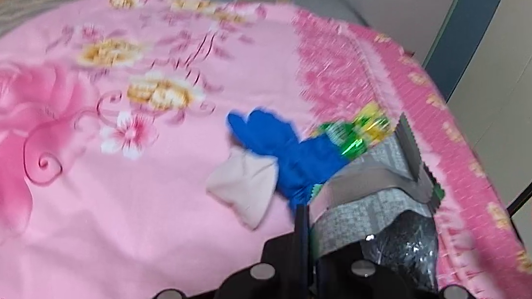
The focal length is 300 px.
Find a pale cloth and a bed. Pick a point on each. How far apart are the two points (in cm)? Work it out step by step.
Pale cloth: pixel (250, 187), depth ≈ 22.8 cm
Bed: pixel (65, 205), depth ≈ 18.6 cm
Offset in the image plane ≈ 16.2 cm
Depth offset = 22.8 − 18.6 = 4.2 cm
Straight-line distance = √(offset in the image plane² + depth offset²) = √(16.2² + 4.2²) = 16.7 cm
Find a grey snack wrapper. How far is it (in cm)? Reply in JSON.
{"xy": [373, 195], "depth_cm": 9.9}
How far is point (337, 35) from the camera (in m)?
0.64
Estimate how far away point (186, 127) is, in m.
0.30
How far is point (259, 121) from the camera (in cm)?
30.9
